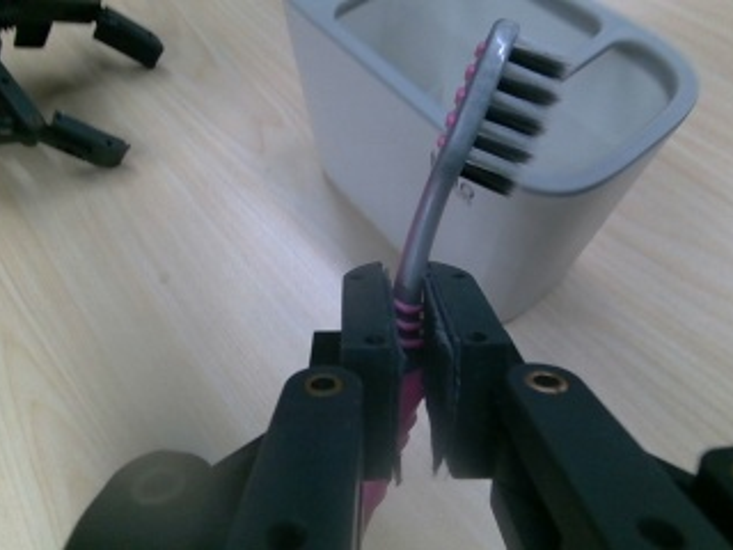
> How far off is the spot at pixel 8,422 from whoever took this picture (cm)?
23 cm
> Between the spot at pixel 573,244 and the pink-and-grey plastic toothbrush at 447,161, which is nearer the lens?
the pink-and-grey plastic toothbrush at 447,161
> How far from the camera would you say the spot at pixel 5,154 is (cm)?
30 cm
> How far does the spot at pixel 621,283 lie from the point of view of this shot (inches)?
10 in
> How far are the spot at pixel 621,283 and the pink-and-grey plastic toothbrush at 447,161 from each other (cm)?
19 cm
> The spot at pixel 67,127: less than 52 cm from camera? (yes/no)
yes
